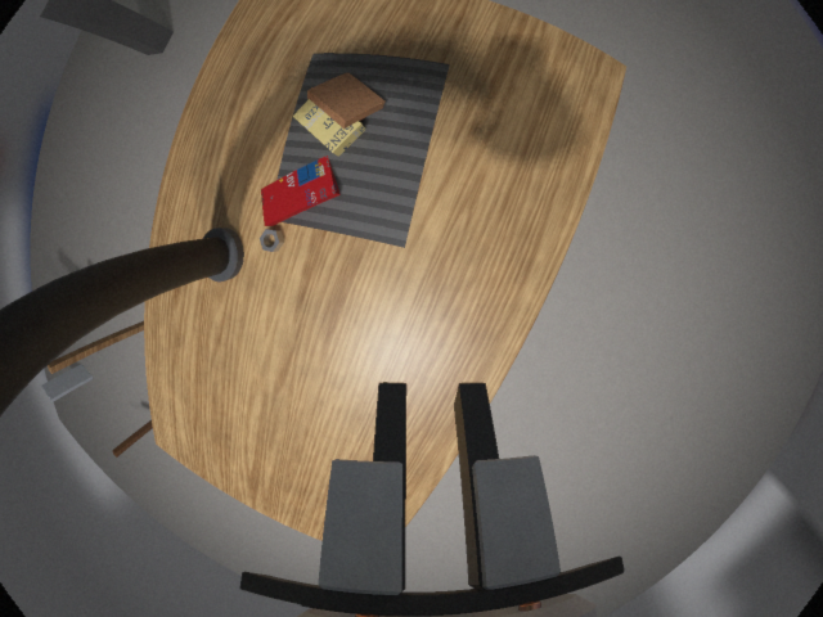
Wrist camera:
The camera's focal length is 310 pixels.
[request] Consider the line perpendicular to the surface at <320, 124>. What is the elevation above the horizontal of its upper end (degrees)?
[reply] 90 degrees
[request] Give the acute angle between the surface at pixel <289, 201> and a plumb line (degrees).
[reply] 70 degrees
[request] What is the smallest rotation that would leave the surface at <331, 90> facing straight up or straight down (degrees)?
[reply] 34 degrees
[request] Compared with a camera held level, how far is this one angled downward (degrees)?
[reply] 74 degrees
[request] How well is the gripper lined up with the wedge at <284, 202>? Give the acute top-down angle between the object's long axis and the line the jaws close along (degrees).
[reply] 20 degrees
